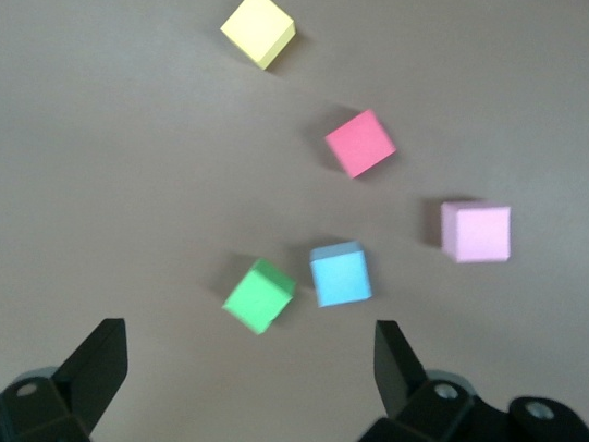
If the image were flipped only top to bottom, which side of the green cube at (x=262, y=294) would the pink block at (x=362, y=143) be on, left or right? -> Right
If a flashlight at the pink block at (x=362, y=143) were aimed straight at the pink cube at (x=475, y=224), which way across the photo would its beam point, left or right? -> Right
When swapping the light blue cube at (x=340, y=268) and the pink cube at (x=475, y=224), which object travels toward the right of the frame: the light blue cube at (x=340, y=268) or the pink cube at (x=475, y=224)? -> The light blue cube
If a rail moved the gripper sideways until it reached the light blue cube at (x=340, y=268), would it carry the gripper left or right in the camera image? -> Right
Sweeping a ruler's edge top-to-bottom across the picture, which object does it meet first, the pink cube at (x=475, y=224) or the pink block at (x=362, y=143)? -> The pink block
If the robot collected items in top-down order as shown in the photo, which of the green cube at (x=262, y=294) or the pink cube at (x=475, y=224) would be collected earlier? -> The pink cube
